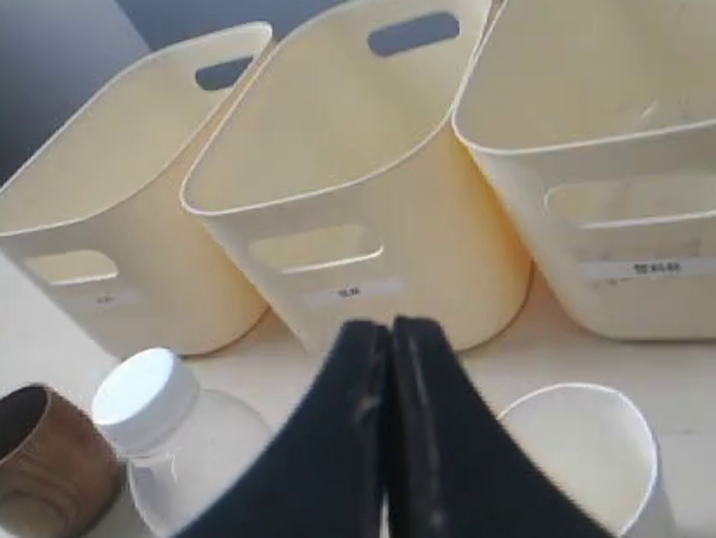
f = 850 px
With the camera held level facing south, which way from centre lies the cup, east or west?
east

Name the side of the cup where the bottle at (184,438) isn't, right or left.
left

From the wrist camera's view, if the gripper slides right, is it moving toward or away from the bottle at (184,438)?
away from

